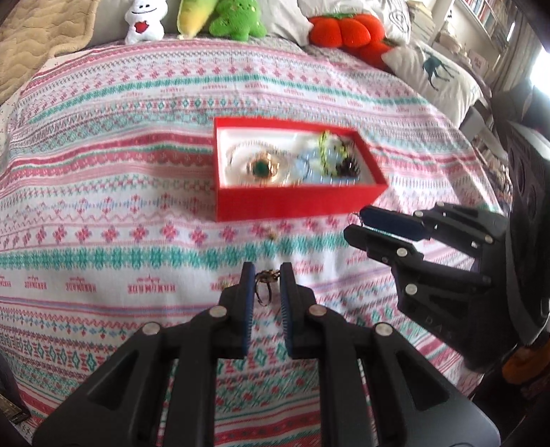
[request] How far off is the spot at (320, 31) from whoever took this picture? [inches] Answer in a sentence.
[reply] I'd estimate 21.6 in.
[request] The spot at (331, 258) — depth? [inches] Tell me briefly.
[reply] About 8.5 in from the camera.
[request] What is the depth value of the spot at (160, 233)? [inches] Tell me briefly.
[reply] Roughly 6.7 in from the viewpoint.
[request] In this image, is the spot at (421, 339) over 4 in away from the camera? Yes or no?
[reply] yes
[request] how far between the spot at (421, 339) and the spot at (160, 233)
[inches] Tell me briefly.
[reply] 11.5 in or so.
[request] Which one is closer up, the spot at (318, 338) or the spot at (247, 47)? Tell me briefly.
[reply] The spot at (318, 338), it seems.
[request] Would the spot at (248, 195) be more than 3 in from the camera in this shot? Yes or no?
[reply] yes
